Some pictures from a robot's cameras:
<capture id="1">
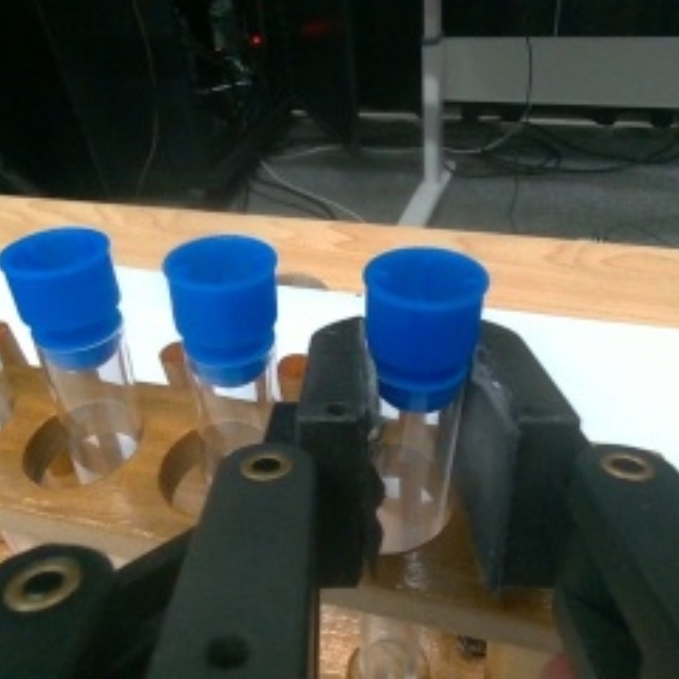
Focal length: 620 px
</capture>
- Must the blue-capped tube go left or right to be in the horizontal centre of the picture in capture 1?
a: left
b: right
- b: right
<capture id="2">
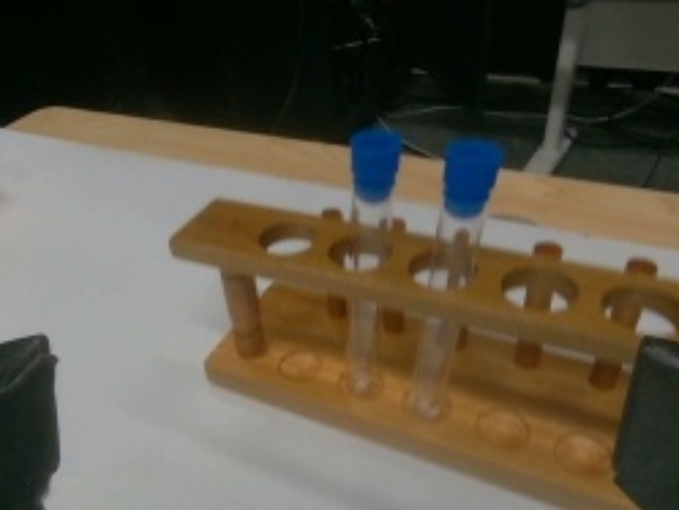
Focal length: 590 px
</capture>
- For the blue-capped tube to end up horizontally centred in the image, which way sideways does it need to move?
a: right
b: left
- b: left
